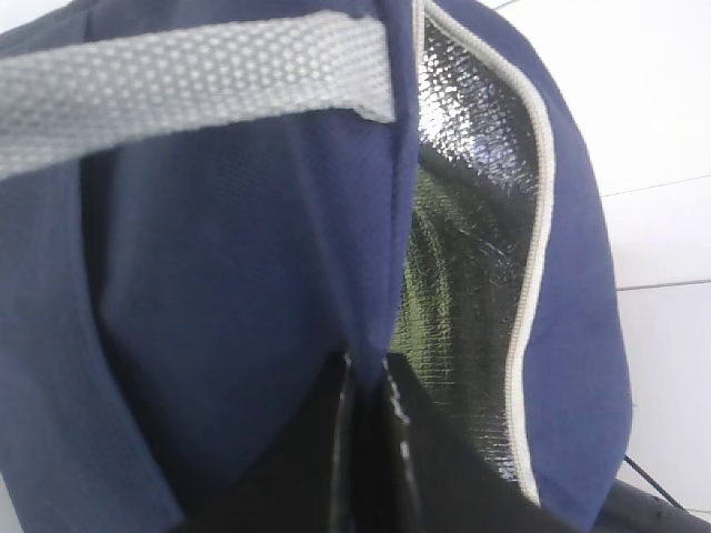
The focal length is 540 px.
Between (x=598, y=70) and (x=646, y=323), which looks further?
(x=646, y=323)

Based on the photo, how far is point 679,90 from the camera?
70.1 centimetres

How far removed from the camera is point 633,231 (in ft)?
3.12

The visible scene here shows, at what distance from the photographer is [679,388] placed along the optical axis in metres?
0.93

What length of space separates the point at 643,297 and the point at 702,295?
0.300 feet

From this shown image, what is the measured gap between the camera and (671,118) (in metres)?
0.74

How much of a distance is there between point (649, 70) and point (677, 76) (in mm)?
34

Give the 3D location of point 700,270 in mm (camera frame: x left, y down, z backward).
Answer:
(-622, 40, -995)

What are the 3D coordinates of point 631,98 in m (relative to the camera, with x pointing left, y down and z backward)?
(-0.364, -0.198, -0.728)

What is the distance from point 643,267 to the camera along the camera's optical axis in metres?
1.03

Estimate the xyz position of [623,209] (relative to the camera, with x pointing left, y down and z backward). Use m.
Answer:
(-0.444, -0.065, -0.912)

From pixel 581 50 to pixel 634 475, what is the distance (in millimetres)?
687

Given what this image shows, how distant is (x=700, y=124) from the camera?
736mm

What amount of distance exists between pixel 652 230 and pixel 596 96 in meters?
0.32

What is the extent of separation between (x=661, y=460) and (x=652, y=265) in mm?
338

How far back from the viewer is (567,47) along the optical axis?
0.69m

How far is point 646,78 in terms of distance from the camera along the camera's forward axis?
2.289 feet

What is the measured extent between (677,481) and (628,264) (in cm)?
37.3

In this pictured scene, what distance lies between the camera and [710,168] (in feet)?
2.61
